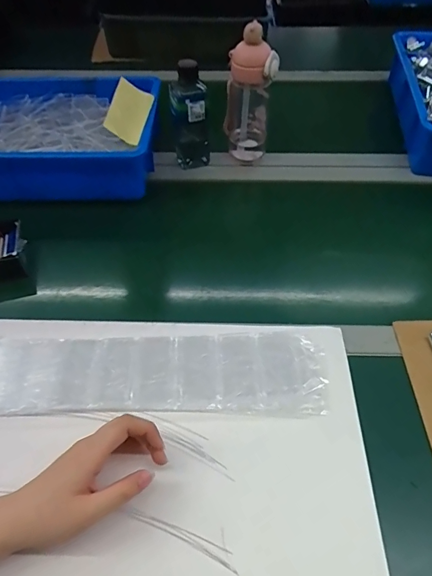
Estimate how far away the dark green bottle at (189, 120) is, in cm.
66.7
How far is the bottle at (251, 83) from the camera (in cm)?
65.9
